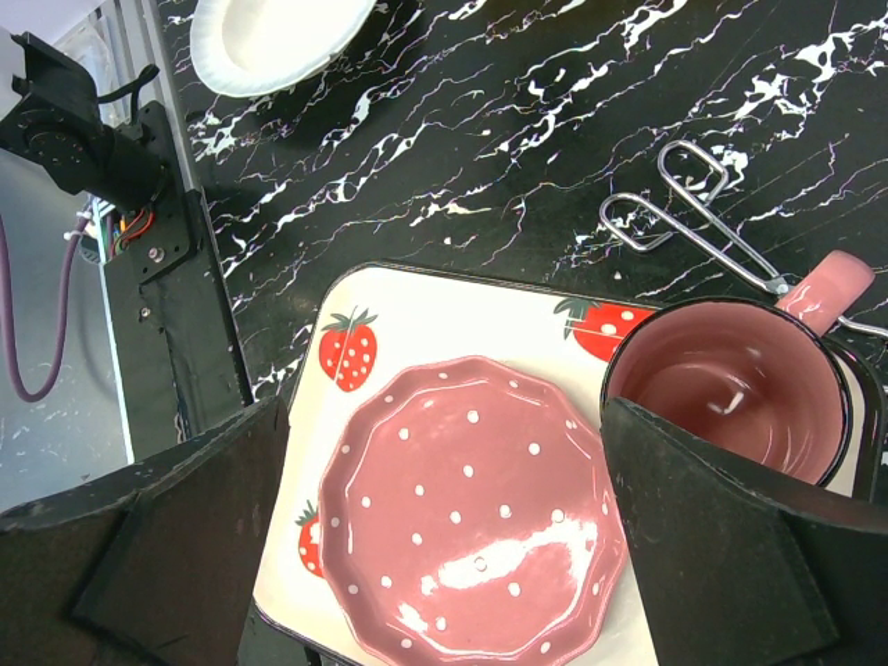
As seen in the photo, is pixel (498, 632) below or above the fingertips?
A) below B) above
A
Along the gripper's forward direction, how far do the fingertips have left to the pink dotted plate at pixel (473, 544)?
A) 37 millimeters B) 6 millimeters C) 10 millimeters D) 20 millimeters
A
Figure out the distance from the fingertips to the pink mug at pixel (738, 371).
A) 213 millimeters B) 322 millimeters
A
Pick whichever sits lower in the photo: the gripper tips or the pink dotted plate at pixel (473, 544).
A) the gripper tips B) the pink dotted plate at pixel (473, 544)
B
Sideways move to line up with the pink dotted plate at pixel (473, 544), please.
17 millimeters right
